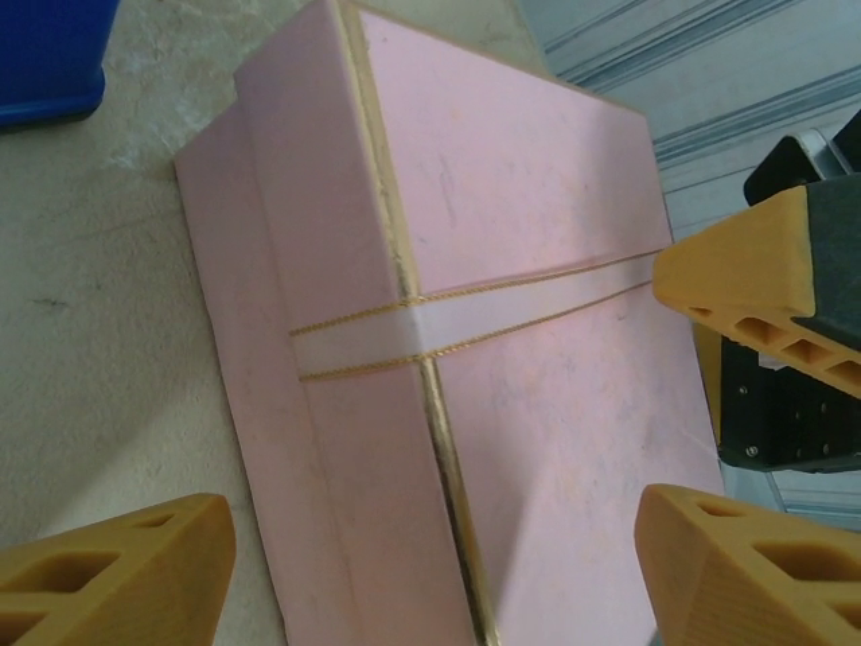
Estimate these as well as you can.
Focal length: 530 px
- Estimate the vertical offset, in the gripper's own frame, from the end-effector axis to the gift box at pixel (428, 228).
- 46 mm up
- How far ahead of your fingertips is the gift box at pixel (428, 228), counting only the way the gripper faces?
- around 20 mm
